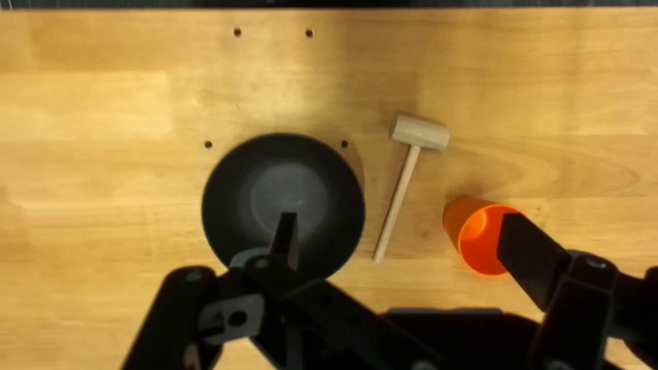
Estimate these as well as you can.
measured depth of the light wooden mallet seen at (x=420, y=134) ... 42 centimeters
cup (x, y) ... (x=478, y=241)
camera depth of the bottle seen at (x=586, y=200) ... No bottle in view
the bowl seen at (x=288, y=185) camera distance ... 45 centimeters
depth at the surface at (x=274, y=169) ... 45 centimeters
